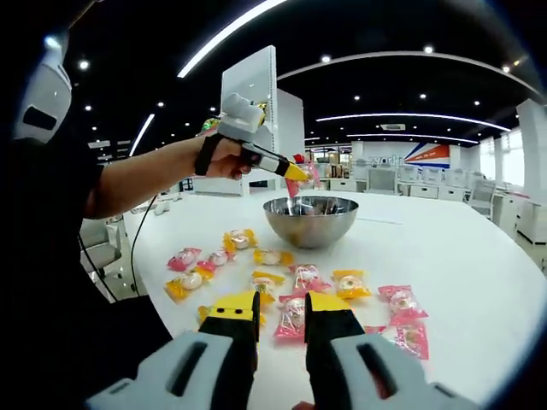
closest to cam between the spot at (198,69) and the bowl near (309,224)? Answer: bowl near (309,224)
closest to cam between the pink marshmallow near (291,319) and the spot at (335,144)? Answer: pink marshmallow near (291,319)
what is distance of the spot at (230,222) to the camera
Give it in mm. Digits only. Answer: 575
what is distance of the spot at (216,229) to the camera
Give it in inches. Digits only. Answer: 20.0
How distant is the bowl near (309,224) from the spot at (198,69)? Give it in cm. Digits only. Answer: 351.3
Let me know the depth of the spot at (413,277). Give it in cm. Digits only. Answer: 21.5
